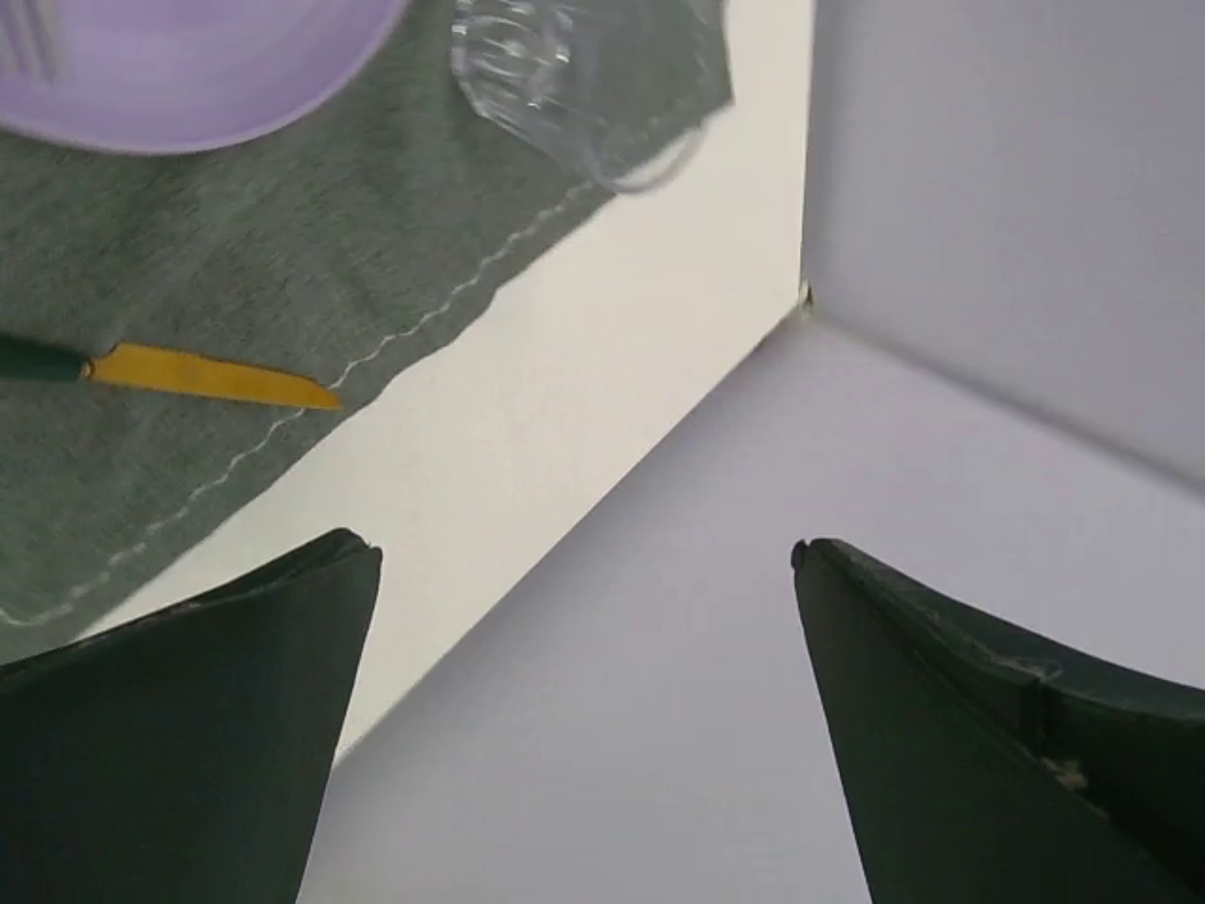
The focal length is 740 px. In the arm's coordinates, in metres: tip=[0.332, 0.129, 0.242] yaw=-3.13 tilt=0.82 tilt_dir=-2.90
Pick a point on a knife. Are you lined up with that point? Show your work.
Knife: pixel (132, 366)
Spot straight below the gripper: (159, 224)
Offset right in the image: about -0.027 m
Offset up in the image: about -0.050 m
Image right, in the arm's axes = (cos(yaw), sin(yaw)) = (cos(-3.13), sin(-3.13)) = (-1.000, -0.012)
Image up, in the arm's axes = (-sin(yaw), cos(yaw)) = (0.012, -1.000)
Move = offset right * image right + offset up * image up = -0.027 * (-1.000, -0.012) + (-0.050) * (0.012, -1.000) = (0.026, 0.050) m
Goal = tip + move = (0.332, 0.129) + (0.026, 0.050) = (0.358, 0.179) m
Distance to move = sqrt(0.026^2 + 0.050^2) = 0.056 m
Lined up (within 0.02 m)? 0.056 >= 0.02, so no
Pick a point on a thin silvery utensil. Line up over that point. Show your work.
Thin silvery utensil: pixel (31, 38)
Spot straight below the gripper: (159, 224)
Offset right in the image: about -0.015 m
Offset up in the image: about 0.062 m
Image right, in the arm's axes = (cos(yaw), sin(yaw)) = (cos(-3.13), sin(-3.13)) = (-1.000, -0.012)
Image up, in the arm's axes = (-sin(yaw), cos(yaw)) = (0.012, -1.000)
Move = offset right * image right + offset up * image up = -0.015 * (-1.000, -0.012) + 0.062 * (0.012, -1.000) = (0.016, -0.062) m
Goal = tip + move = (0.332, 0.129) + (0.016, -0.062) = (0.348, 0.067) m
Distance to move = sqrt(0.016^2 + (-0.062)^2) = 0.064 m
Lined up before moving (within 0.02 m)? 0.064 >= 0.02, so no
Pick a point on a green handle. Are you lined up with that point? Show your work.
Green handle: pixel (44, 368)
Spot straight below the gripper: (159, 224)
Offset right in the image: about -0.052 m
Offset up in the image: about -0.037 m
Image right, in the arm's axes = (cos(yaw), sin(yaw)) = (cos(-3.13), sin(-3.13)) = (-1.000, -0.012)
Image up, in the arm's axes = (-sin(yaw), cos(yaw)) = (0.012, -1.000)
Move = offset right * image right + offset up * image up = -0.052 * (-1.000, -0.012) + (-0.037) * (0.012, -1.000) = (0.052, 0.038) m
Goal = tip + move = (0.332, 0.129) + (0.052, 0.038) = (0.384, 0.167) m
Distance to move = sqrt(0.052^2 + 0.038^2) = 0.064 m
Lined up (within 0.02 m)? 0.064 >= 0.02, so no
